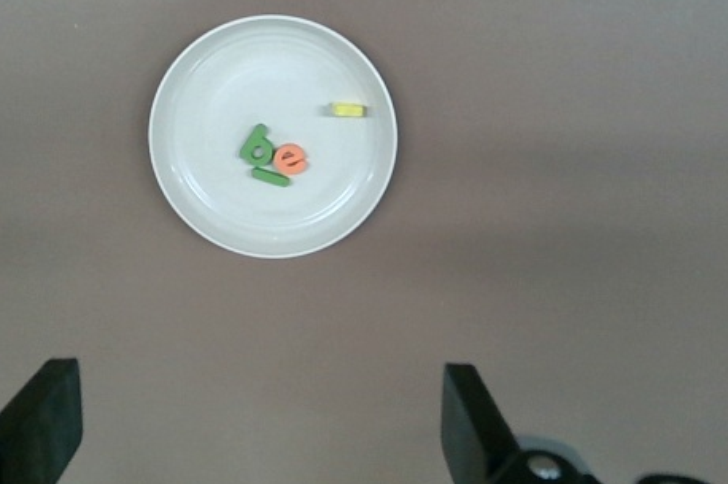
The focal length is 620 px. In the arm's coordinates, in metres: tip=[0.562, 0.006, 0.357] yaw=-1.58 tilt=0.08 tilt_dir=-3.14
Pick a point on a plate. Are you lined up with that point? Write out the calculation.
Plate: at (274, 72)
Spot straight below the gripper: (289, 143)
Gap right in the image ≈ -0.013 m
Gap up in the image ≈ 0.059 m
Image right, in the arm's axes = (cos(yaw), sin(yaw)) = (cos(-1.58), sin(-1.58)) = (-0.009, -1.000)
Image up, in the arm's axes = (-sin(yaw), cos(yaw)) = (1.000, -0.009)
Move = gap right × image right + gap up × image up = -0.013 × (-0.009, -1.000) + 0.059 × (1.000, -0.009) = (0.059, 0.012) m
Target = tip + move = (0.562, 0.006) + (0.059, 0.012) = (0.621, 0.018) m
Length of the move = √(0.059² + 0.012²) = 0.060 m
Lined up (within 0.02 m)? 0.060 ≥ 0.02, so no
